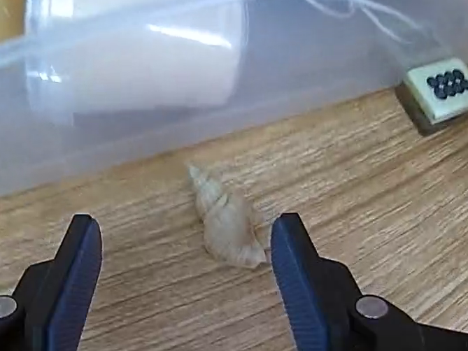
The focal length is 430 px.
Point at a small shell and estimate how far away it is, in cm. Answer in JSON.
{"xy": [227, 224], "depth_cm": 14.0}
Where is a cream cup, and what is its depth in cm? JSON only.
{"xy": [133, 36], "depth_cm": 10.1}
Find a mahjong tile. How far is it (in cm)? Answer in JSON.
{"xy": [444, 88], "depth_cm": 15.4}
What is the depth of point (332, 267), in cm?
9.0
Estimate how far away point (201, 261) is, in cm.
13.6
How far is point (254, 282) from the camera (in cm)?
13.1
